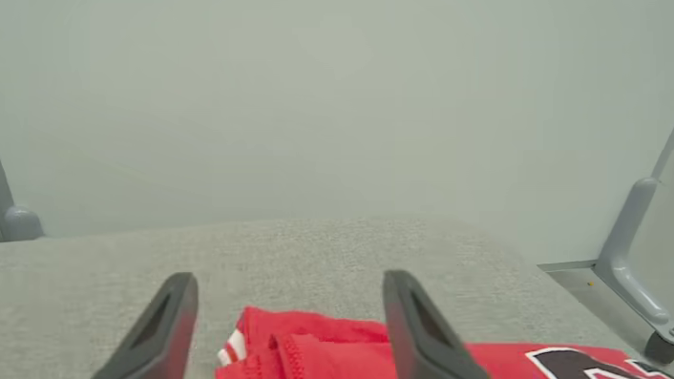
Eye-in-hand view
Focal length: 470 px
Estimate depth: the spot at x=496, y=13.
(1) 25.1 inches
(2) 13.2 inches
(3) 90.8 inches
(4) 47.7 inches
1
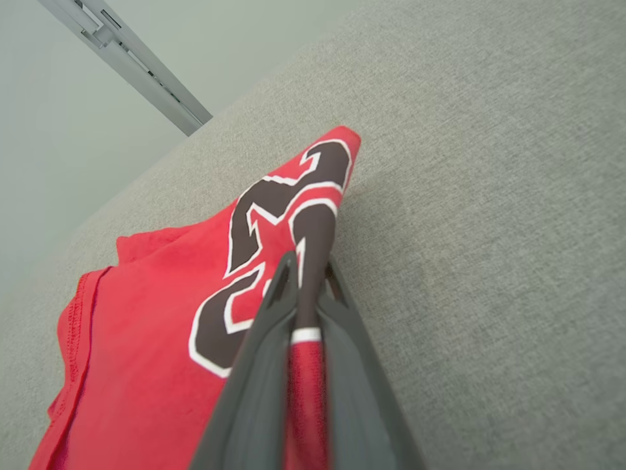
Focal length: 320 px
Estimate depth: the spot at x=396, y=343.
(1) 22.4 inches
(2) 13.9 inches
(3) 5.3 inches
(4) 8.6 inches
3
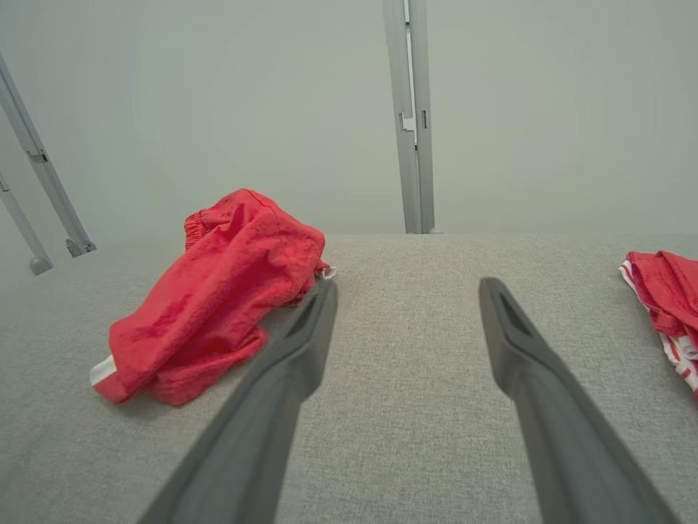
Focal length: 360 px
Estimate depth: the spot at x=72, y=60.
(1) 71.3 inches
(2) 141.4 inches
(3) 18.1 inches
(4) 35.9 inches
4
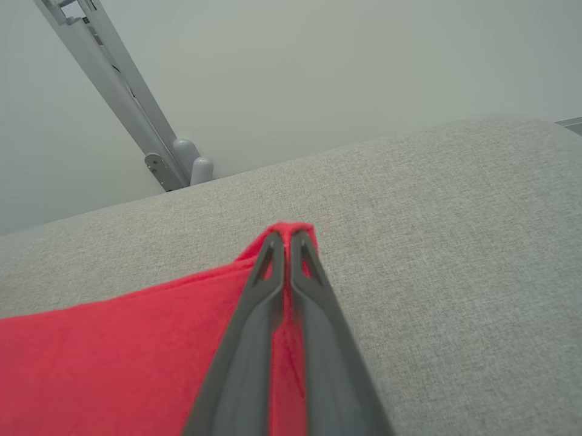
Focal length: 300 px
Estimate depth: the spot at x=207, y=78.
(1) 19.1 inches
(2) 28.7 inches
1
